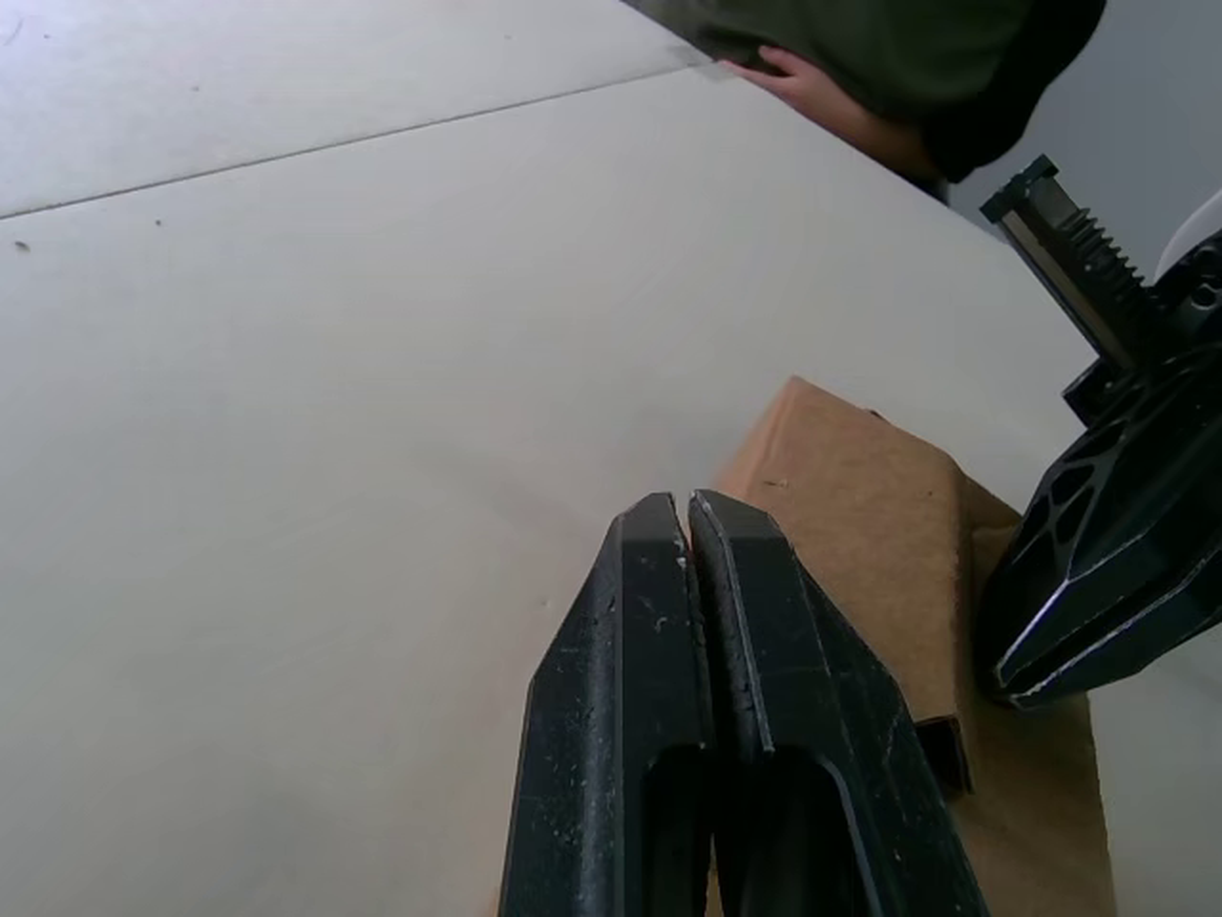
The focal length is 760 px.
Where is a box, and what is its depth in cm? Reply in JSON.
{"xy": [858, 509], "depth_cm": 12.1}
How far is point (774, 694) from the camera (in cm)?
6.0
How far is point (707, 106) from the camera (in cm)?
46.5
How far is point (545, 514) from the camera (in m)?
0.180
